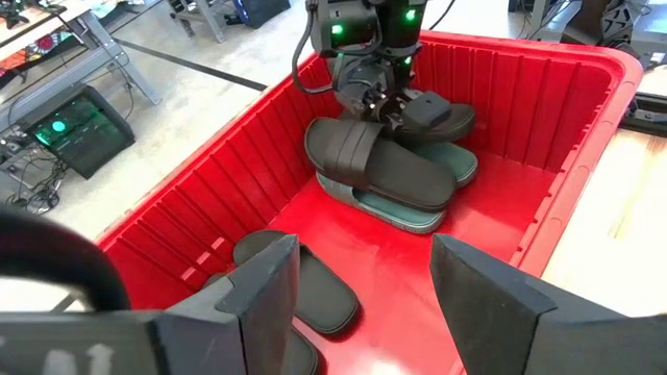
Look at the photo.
Query: Range to the spot at 324,349? Answer in cm. Round it. Tell me briefly.
Result: 46 cm, roughly.
Query: Out of the spot at 238,205 and the spot at 81,122, which is closer in? Tell me briefly.
Result: The spot at 238,205 is nearer the lens.
Query: Which would the camera see as farther away: the spot at 363,286 or the spot at 363,215? Tell me briefly.
Result: Looks like the spot at 363,215.
Query: Let me know the depth of the spot at 112,57. Answer in cm. Round it. Tell me briefly.
Result: I'd estimate 247 cm.
